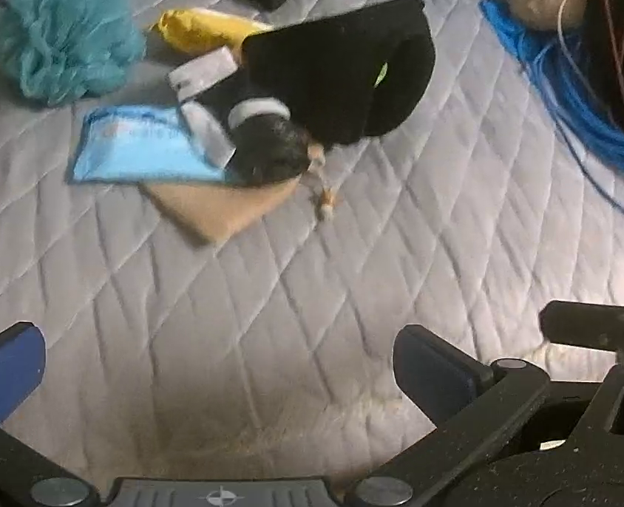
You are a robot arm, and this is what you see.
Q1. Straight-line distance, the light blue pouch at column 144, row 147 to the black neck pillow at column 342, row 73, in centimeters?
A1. 14.8 centimetres

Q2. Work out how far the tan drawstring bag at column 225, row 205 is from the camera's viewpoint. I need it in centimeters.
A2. 36.9 centimetres

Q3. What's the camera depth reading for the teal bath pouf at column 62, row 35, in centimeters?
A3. 33.1 centimetres

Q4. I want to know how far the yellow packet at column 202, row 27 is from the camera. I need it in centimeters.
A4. 41.9 centimetres

